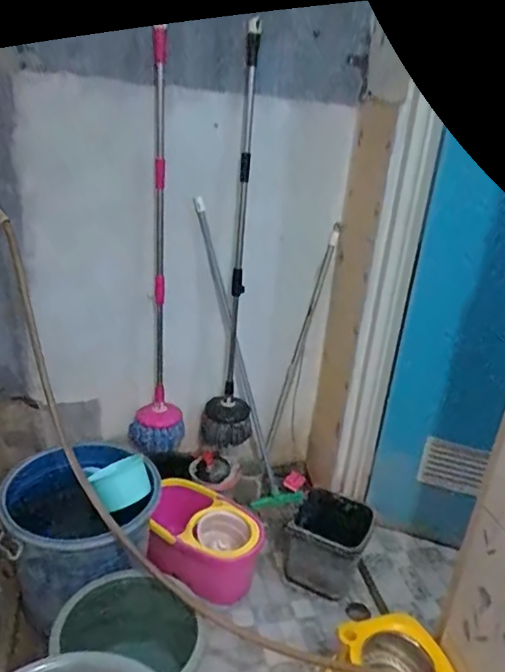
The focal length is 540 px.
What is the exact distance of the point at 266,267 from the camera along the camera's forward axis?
1930 mm

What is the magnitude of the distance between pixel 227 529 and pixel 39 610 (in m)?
0.590

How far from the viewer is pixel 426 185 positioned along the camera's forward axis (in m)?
1.555

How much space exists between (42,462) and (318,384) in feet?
3.638

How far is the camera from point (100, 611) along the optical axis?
4.310 feet

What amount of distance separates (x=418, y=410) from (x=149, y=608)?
1059 mm

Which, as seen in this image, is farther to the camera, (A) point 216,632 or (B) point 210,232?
(B) point 210,232

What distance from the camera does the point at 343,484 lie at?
2.000m

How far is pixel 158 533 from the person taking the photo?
63.50 inches

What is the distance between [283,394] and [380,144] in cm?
101.9

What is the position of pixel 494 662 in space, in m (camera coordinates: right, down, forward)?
(0.503, 0.680, 1.123)

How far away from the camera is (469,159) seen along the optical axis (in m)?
1.522

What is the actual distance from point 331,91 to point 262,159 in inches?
11.83

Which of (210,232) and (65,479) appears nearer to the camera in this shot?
(65,479)

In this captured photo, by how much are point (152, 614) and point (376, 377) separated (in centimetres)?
101.7

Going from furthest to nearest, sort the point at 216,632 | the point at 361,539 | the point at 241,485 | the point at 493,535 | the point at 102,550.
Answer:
the point at 241,485
the point at 361,539
the point at 216,632
the point at 102,550
the point at 493,535

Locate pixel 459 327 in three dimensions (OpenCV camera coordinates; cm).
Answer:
(66.2, -2.6, 173.6)

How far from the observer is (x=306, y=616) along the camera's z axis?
163.7 centimetres

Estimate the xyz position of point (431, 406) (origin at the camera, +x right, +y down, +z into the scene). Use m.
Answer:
(0.604, 0.240, 1.829)

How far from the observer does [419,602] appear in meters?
1.723

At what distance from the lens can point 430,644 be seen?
4.435ft

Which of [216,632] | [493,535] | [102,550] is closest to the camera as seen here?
[493,535]

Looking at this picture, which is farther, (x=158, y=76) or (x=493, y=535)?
(x=158, y=76)
